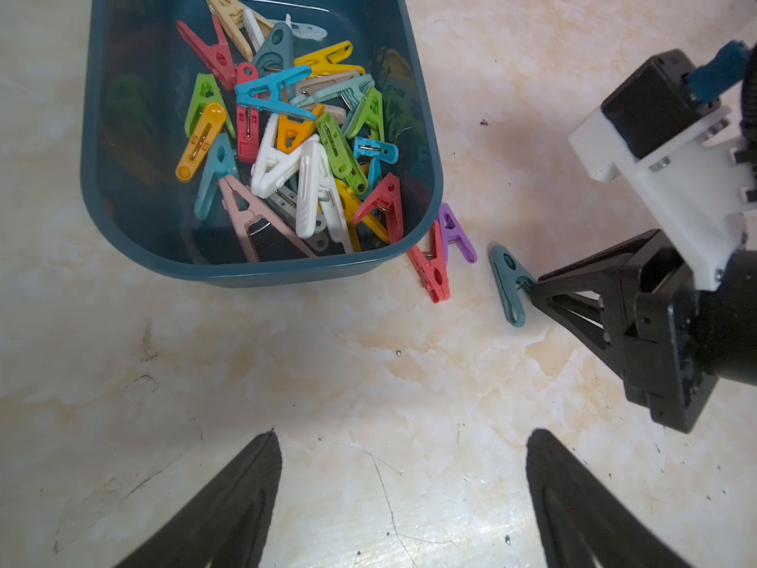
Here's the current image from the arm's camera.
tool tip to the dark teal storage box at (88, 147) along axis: 7.8 cm
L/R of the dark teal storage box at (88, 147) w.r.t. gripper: Left
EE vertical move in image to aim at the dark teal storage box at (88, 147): Up
